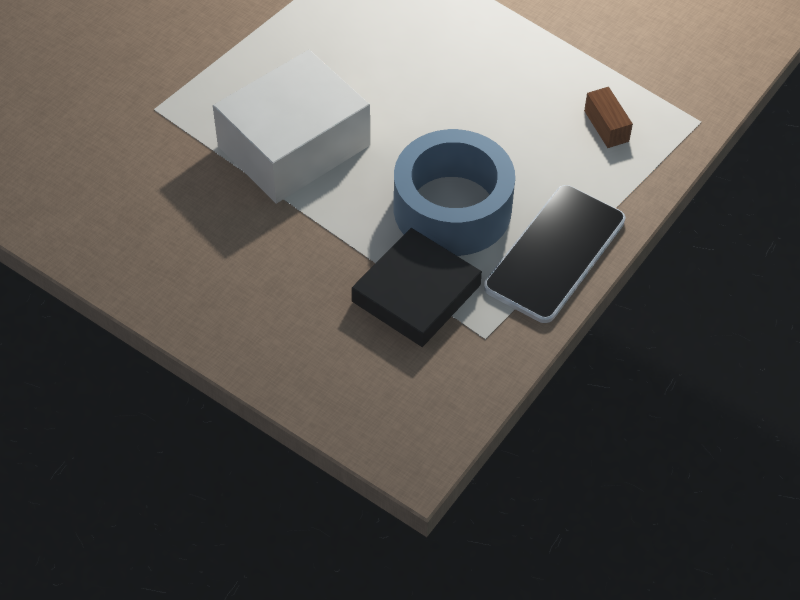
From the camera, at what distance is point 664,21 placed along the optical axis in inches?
61.30

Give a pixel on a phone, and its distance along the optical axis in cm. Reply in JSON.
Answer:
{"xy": [554, 253], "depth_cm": 137.5}

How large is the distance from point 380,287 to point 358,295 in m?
0.020

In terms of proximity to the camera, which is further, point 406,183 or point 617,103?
point 617,103

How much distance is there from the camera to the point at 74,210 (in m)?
1.410

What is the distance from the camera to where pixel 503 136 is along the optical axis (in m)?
1.465

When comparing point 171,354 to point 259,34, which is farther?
point 259,34

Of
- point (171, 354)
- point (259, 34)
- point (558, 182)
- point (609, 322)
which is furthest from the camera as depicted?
point (609, 322)

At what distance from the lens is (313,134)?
54.65 inches

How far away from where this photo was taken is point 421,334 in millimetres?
1310

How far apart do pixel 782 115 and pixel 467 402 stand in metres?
1.579

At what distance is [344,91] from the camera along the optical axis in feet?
4.654

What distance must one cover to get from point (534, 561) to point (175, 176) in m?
0.989

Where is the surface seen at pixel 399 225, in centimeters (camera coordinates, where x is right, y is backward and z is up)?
(0.0, -139.5, 6.7)

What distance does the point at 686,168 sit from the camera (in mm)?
1446

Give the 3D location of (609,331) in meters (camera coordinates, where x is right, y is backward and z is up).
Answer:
(0.326, -2.430, -0.049)

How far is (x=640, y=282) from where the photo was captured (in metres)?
2.486

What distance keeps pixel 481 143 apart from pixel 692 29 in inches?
11.68
